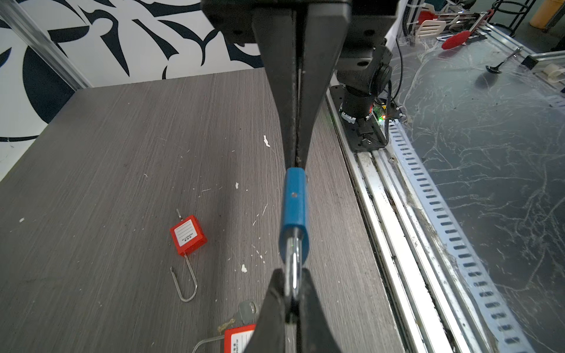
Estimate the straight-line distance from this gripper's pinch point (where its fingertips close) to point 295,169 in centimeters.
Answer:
5.3

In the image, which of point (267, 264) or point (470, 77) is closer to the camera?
point (267, 264)

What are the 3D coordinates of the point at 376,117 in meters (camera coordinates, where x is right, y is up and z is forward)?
(0.196, 0.108, 0.449)

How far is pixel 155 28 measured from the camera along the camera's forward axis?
1.790 feet

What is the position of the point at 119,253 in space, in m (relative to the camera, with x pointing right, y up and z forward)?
(-0.272, -0.126, 0.313)

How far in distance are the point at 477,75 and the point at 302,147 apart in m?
0.642

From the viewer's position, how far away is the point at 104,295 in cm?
28.1

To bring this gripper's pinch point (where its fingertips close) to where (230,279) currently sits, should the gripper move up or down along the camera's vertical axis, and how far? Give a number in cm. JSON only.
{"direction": "down", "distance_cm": 9.8}

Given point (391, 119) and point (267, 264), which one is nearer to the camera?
point (267, 264)

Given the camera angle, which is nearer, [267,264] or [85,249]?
[267,264]

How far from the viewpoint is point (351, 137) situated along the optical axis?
403 millimetres

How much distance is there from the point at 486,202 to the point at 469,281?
0.437 feet

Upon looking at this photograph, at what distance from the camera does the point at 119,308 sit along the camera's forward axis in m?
0.271

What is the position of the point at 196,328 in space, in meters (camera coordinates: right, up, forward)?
(-0.120, -0.193, 0.254)

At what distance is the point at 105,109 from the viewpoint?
1.720 ft

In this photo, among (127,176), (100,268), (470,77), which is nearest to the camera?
(100,268)

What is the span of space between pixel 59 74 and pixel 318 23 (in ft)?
2.822

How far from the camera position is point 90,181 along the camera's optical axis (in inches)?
15.60

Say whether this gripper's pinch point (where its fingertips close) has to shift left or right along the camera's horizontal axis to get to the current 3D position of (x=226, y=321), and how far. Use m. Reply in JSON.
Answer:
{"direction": "left", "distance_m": 0.082}

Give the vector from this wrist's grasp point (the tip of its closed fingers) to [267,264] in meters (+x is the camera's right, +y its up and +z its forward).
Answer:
(-0.032, -0.081, 0.197)

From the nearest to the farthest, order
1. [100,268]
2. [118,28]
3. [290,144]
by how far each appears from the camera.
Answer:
[290,144] < [100,268] < [118,28]

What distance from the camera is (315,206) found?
33.8cm

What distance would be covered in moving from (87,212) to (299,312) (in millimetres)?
468

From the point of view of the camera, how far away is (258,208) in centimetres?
34.1

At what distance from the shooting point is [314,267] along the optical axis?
0.285m

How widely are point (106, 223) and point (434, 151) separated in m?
0.610

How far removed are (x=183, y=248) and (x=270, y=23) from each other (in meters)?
0.304
